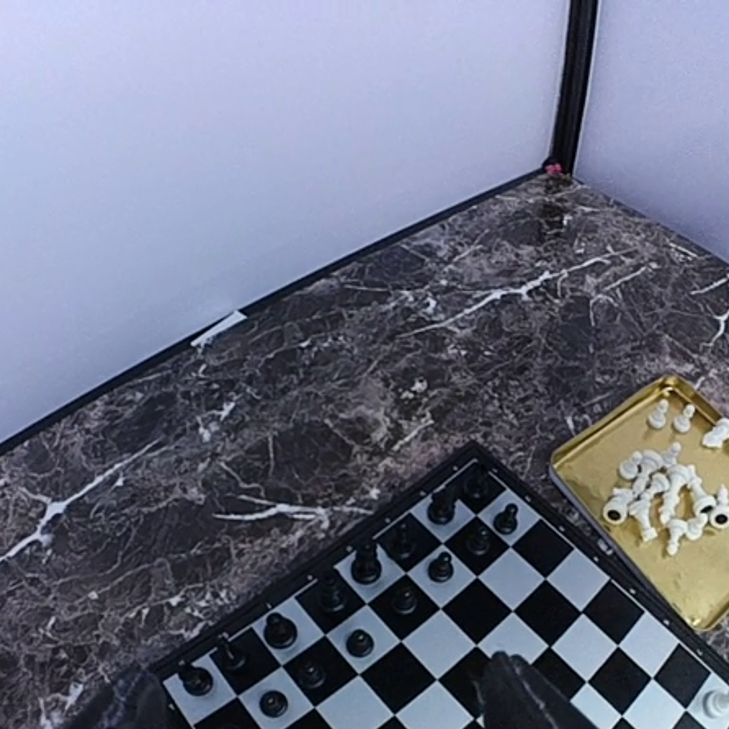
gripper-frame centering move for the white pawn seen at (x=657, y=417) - right: 28 centimeters, then down: 9 centimeters
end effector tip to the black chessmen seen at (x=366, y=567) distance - 24 centimeters
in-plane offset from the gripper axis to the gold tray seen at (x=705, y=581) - right: 27 centimeters, then down: 16 centimeters
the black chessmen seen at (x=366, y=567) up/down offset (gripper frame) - down: 14 centimeters
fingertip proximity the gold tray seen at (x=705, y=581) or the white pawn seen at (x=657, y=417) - the gold tray
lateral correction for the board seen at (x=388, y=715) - right
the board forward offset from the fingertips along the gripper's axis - 12 centimeters
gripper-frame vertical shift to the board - down: 19 centimeters
